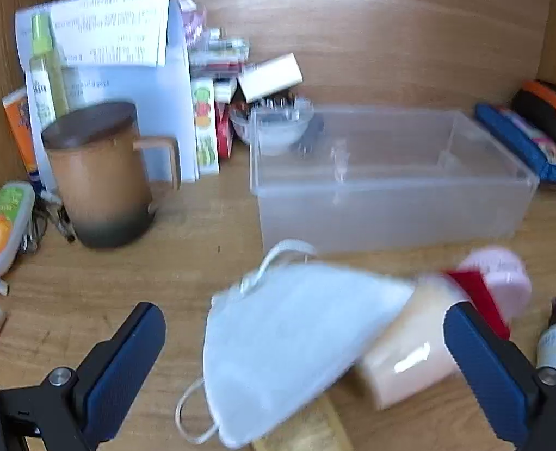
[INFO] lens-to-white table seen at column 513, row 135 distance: white table not visible
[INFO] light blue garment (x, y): no light blue garment in view
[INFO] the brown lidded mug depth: 0.236m
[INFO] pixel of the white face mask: column 289, row 348
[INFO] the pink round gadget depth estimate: 0.174m
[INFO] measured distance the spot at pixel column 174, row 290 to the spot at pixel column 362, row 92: 0.376m
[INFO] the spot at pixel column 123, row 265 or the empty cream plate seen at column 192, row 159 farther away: not in this picture
